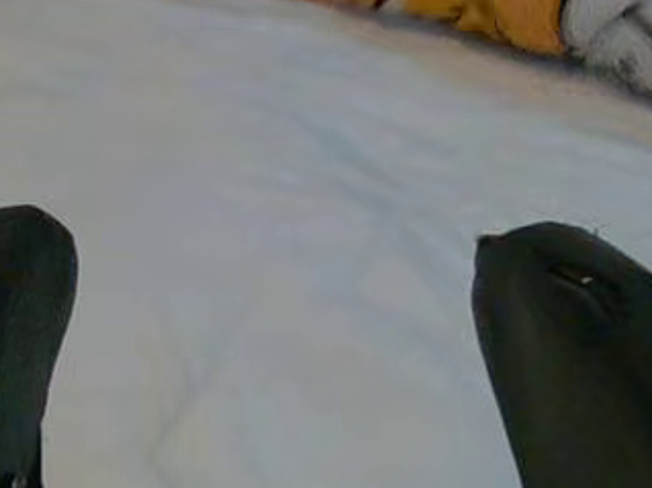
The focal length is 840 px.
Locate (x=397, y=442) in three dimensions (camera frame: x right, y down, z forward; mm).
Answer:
(25, 72, 315)

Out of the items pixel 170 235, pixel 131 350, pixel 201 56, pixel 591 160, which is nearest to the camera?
pixel 131 350

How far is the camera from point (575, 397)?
0.272 feet

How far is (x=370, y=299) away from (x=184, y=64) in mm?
238

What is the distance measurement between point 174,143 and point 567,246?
1.261 ft

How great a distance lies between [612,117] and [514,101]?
54 mm

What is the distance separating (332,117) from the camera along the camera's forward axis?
0.49m

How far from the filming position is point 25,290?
0.08 meters

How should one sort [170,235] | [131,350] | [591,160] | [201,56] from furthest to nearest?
[201,56]
[591,160]
[170,235]
[131,350]

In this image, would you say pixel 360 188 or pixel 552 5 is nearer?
pixel 360 188

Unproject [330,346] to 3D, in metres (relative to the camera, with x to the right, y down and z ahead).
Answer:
(0.001, 0.042, 0.347)

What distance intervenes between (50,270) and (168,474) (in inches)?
8.83

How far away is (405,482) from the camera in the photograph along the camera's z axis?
0.991 feet

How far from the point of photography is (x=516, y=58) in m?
0.55

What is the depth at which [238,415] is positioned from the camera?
317 millimetres

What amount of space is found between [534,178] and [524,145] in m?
0.03

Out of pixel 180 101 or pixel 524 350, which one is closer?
pixel 524 350

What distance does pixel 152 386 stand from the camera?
0.32 m

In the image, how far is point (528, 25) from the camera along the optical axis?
522 mm

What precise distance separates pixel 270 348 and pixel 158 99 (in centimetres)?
21.4

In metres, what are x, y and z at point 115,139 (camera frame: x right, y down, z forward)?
(-0.119, -0.058, 0.456)

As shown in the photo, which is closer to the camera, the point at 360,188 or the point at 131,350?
the point at 131,350

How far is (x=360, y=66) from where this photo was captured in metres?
0.54
